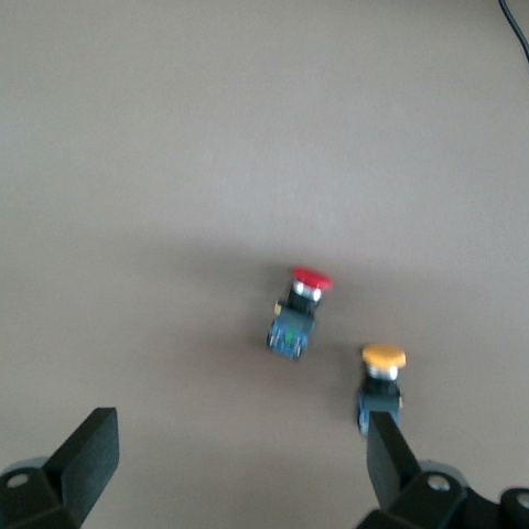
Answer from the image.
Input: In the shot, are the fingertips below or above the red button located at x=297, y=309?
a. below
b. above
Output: a. below
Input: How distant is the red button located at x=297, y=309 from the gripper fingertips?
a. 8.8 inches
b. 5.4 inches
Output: a. 8.8 inches
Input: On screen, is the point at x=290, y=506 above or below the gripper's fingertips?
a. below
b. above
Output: a. below
